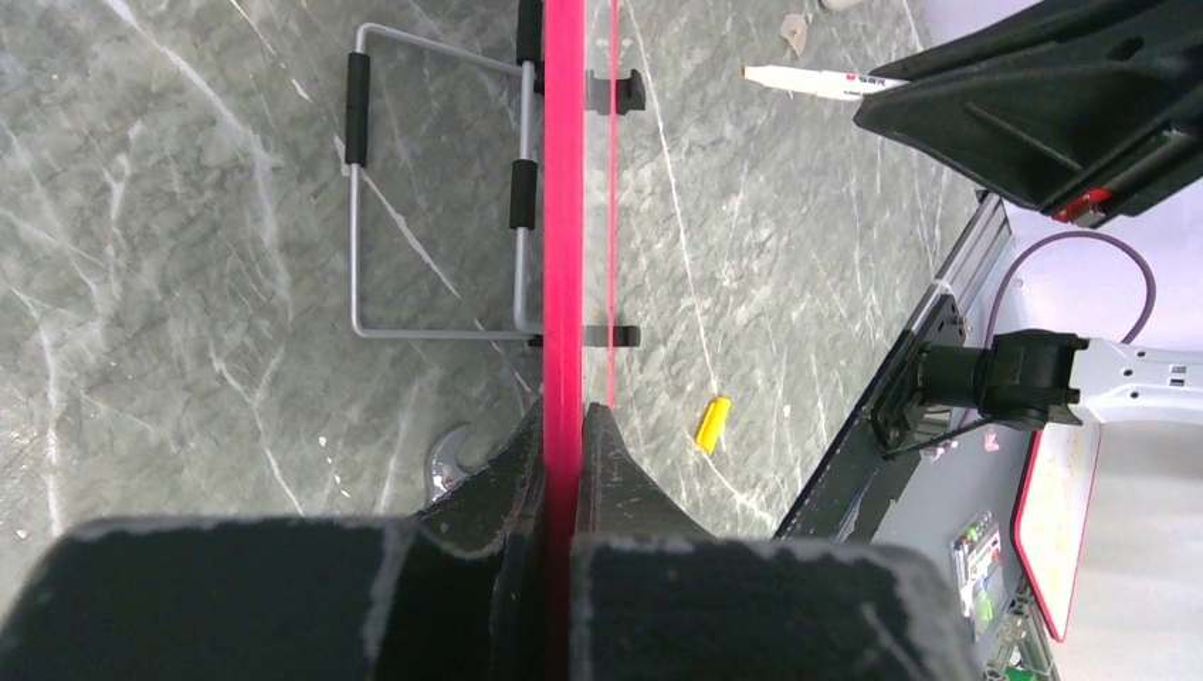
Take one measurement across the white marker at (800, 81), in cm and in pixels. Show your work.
Real size ≈ 5.2 cm
Edge pixels: (744, 75), (881, 90)
Apparent size = √((881 − 744)² + (90 − 75)²) = 138 px
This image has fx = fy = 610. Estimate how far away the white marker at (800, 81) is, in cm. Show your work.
Distance from the camera = focal length × real size ÷ apparent size = 610 × 5.2 ÷ 138 = 23.0 cm
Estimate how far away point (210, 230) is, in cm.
26.6
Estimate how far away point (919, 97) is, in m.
0.224
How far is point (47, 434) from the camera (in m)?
0.237
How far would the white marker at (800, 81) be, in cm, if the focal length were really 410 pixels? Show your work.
Distance from the camera = focal length × real size ÷ apparent size = 410 × 5.2 ÷ 138 = 15.4 cm
